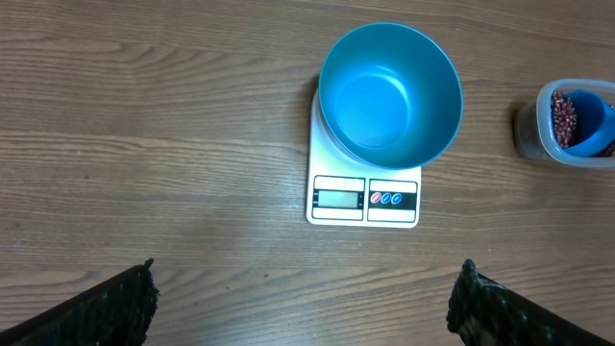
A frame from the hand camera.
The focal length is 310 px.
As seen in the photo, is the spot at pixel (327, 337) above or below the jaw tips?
below
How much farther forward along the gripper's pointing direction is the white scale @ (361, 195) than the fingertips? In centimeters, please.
28.2cm
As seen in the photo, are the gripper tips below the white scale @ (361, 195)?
yes
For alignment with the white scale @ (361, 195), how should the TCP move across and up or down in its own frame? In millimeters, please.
69mm right, 132mm down
